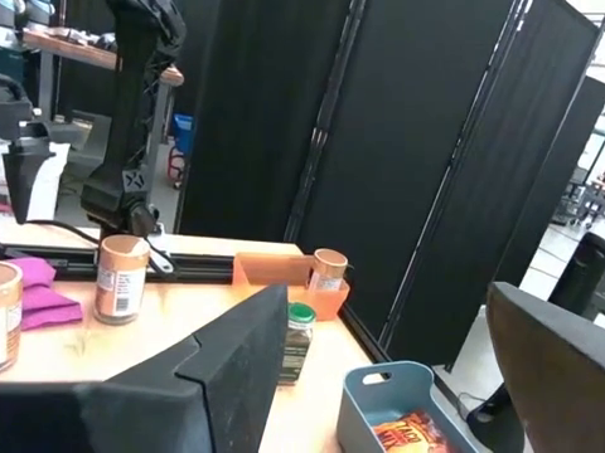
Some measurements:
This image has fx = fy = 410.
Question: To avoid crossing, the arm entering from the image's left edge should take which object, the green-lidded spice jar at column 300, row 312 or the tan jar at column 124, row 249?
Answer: the tan jar

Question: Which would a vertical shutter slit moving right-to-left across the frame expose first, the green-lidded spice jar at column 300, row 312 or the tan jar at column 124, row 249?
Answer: the green-lidded spice jar

